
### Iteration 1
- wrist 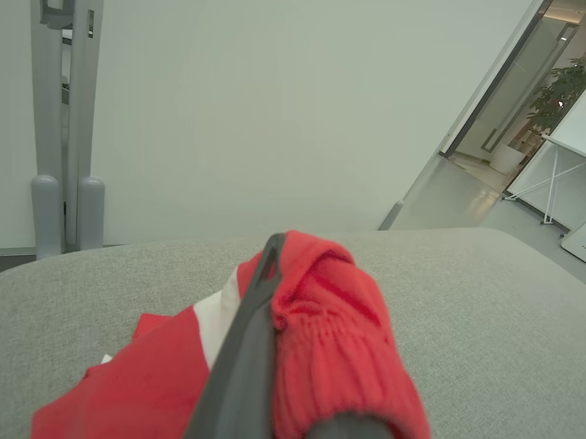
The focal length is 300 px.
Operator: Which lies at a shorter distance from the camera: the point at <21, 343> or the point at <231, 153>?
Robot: Looks like the point at <21, 343>.

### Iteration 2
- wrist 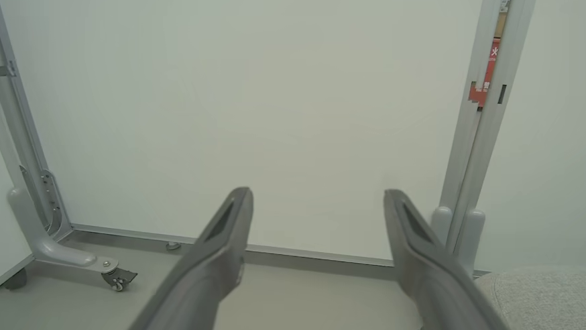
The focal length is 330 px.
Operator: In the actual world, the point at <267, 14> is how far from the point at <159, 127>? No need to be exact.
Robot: Around 34 centimeters.
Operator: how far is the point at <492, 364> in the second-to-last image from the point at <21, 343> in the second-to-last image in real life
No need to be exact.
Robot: 40 centimeters
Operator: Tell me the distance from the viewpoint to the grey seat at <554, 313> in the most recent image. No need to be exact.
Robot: Roughly 30 centimeters from the viewpoint.

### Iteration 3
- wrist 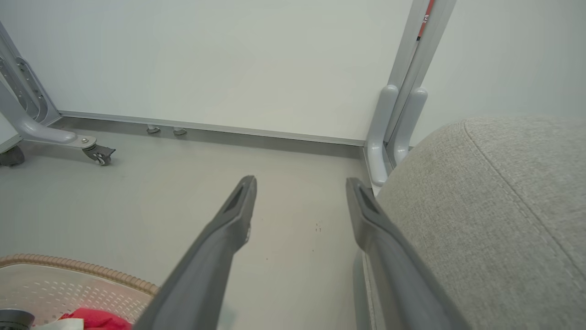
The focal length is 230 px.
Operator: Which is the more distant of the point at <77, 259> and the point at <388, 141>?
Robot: The point at <388, 141>, I'd say.
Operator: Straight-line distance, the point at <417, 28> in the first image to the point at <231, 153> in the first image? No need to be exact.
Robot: approx 48 centimeters
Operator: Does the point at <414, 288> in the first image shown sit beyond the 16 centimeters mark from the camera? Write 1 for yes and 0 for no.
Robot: 1
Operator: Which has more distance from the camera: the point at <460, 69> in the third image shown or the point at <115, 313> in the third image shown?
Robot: The point at <460, 69> in the third image shown is the farther one.
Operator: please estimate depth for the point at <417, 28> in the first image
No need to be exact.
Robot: About 65 centimeters from the camera.
